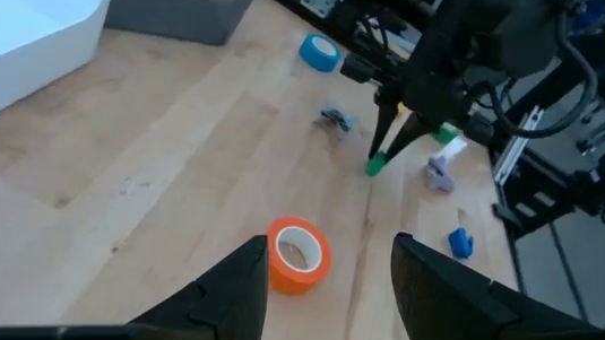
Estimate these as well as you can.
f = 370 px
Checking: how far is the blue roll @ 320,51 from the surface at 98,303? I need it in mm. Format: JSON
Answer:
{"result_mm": 445}
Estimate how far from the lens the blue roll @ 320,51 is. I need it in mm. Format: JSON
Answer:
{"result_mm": 549}
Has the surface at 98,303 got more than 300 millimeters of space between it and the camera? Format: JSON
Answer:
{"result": false}
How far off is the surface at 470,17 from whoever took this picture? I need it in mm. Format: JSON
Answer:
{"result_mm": 344}
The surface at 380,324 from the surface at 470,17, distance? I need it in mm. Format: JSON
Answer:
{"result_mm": 292}
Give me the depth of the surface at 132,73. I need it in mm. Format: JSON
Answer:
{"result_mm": 366}
